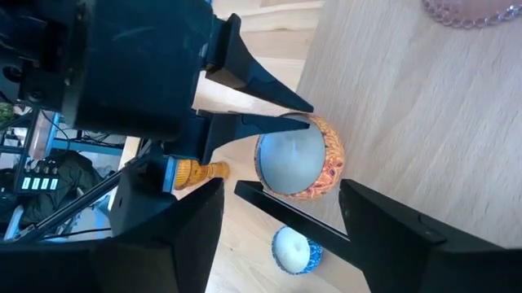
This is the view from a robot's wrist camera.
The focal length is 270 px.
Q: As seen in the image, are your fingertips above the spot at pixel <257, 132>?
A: no
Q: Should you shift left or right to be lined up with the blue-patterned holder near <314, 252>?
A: right
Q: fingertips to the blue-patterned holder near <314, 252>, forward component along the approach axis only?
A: about 0.159m
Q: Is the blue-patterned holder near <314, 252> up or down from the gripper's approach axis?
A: down
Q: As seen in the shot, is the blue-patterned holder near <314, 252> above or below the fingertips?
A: below
